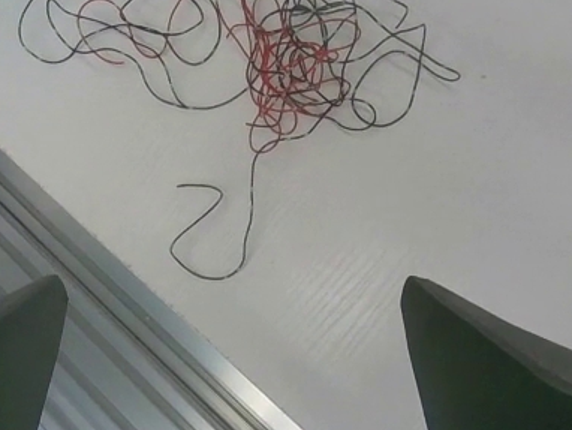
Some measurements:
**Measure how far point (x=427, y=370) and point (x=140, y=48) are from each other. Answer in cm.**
39.3 centimetres

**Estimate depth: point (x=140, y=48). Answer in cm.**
45.8 centimetres

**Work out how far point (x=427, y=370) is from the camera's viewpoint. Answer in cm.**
13.5 centimetres

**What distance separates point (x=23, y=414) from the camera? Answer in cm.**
11.6 centimetres

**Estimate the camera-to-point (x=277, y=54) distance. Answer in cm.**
43.6 centimetres

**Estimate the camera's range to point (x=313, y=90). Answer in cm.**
42.5 centimetres

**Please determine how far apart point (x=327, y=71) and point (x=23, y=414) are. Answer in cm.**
35.3 centimetres

